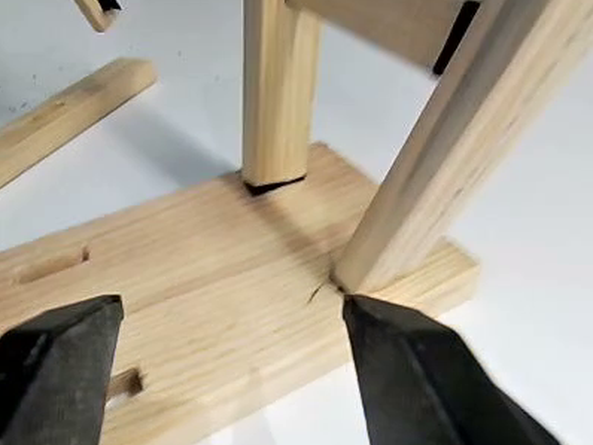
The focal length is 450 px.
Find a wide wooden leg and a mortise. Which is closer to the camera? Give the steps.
Wide wooden leg: pixel (280, 36), depth: about 20.9 cm
Mortise: pixel (48, 267), depth: about 23.5 cm
Comparison: 20.9 < 23.5
Closer: wide wooden leg
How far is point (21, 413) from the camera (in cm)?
6.2
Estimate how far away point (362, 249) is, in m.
0.20
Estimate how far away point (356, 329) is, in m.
0.10
